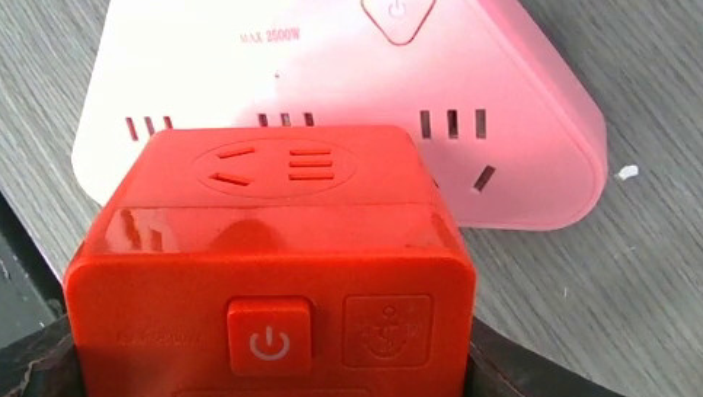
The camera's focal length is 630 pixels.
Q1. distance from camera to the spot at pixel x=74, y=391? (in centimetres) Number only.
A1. 9.3

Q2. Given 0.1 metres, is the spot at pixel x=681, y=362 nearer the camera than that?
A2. no

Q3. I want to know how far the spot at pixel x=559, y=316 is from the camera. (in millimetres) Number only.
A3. 188

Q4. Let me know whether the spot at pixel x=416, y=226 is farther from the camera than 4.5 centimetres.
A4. yes

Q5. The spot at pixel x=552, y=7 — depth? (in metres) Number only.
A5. 0.178

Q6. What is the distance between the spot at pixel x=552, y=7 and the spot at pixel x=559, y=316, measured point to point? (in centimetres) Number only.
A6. 8.7

